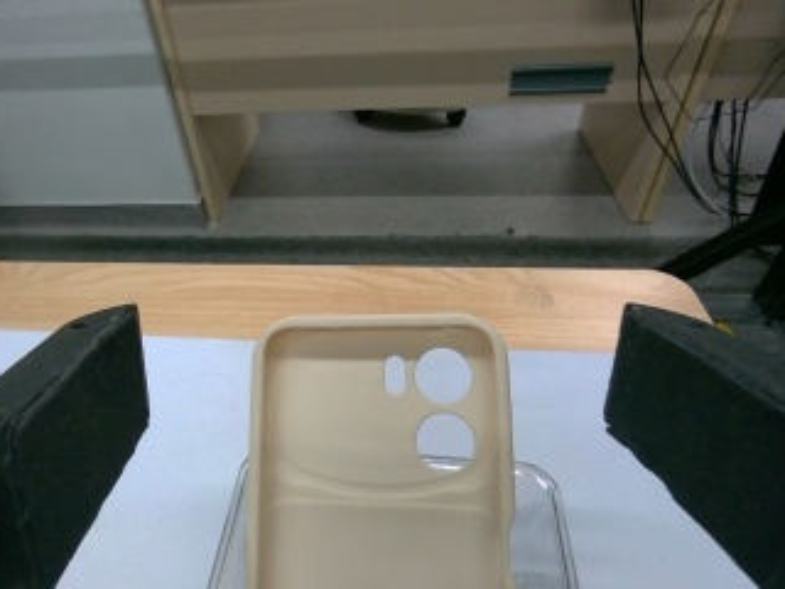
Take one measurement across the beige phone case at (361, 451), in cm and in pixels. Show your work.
Real size: about 8.1 cm
Opposite edges: (251, 451), (511, 451)
Apparent size = 511 - 251 = 260 px
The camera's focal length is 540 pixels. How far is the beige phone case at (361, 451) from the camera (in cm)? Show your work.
Distance from the camera = focal length * real size / apparent size = 540 * 8.1 / 260 = 16.8 cm
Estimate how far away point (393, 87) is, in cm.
125.0
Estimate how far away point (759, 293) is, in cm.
115.4
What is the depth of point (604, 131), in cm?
157.2
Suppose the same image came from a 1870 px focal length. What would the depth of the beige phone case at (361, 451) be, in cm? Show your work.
Distance from the camera = focal length * real size / apparent size = 1870 * 8.1 / 260 = 58.3 cm
